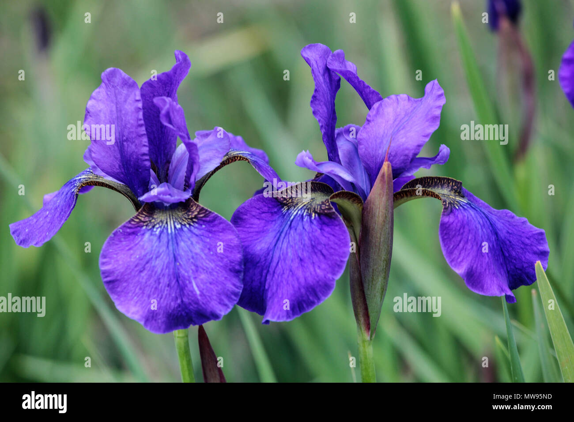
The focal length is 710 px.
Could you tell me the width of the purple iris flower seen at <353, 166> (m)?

Somewhere near 0.106 m.

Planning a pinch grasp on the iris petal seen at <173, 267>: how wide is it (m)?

Approximately 0.044 m.

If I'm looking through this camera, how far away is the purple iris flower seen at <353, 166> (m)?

About 0.260 m.

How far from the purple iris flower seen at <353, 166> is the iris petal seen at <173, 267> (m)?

My estimate is 0.079 m.

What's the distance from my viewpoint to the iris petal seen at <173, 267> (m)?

0.220 m from the camera.

